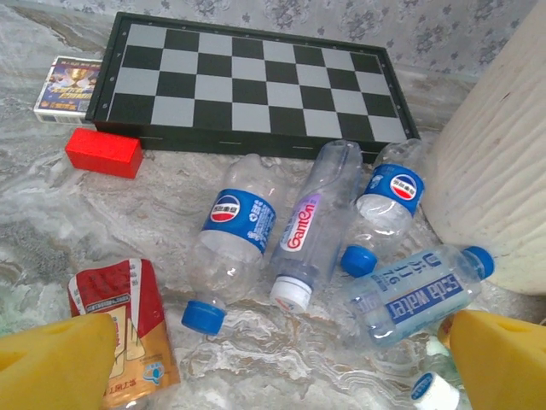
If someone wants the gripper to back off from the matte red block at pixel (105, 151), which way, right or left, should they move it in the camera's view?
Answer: right
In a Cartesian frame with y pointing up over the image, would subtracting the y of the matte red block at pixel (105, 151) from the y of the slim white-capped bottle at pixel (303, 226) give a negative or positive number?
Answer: negative
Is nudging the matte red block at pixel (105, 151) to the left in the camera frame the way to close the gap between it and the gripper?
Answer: no
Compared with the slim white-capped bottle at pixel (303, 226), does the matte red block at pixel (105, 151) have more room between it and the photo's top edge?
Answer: no
